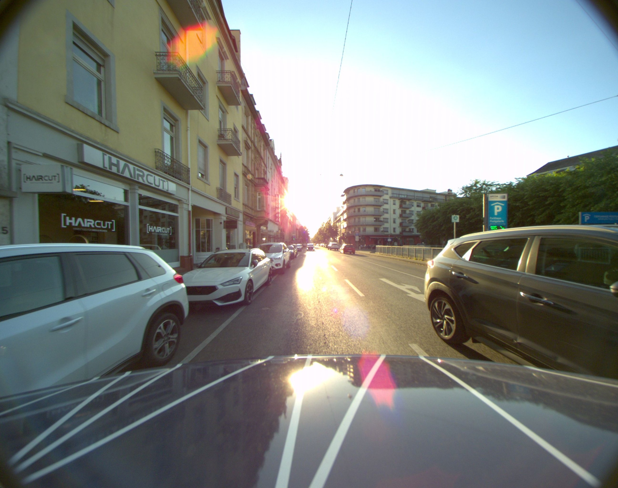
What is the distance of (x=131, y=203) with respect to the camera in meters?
7.83

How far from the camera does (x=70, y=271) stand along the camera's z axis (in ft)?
6.63

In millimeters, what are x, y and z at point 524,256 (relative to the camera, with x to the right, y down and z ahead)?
(2228, 101, 2259)

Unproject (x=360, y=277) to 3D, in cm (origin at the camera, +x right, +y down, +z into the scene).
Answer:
(239, 147, 1030)

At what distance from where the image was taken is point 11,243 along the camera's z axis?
4669 millimetres

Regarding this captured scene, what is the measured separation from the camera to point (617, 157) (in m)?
13.5

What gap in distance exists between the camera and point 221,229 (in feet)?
51.0

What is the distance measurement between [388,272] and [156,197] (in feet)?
38.6

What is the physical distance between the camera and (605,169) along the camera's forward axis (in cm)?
1435

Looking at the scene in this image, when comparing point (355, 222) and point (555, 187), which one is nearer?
point (555, 187)

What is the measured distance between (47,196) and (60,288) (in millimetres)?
4759

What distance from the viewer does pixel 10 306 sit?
1.68m

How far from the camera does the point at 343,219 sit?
244 feet

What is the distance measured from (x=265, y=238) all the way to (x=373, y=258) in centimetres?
1563

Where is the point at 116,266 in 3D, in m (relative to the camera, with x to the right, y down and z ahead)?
(-2.24, 0.23, 2.52)

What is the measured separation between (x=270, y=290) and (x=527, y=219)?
25094mm

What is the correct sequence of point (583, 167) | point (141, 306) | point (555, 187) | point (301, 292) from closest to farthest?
1. point (141, 306)
2. point (301, 292)
3. point (583, 167)
4. point (555, 187)

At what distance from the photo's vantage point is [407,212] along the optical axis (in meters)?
67.3

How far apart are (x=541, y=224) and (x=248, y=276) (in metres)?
25.8

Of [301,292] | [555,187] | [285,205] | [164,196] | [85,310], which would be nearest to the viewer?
[85,310]

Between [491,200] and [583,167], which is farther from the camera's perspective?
[583,167]

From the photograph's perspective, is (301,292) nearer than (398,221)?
Yes

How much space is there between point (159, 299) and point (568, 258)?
442cm
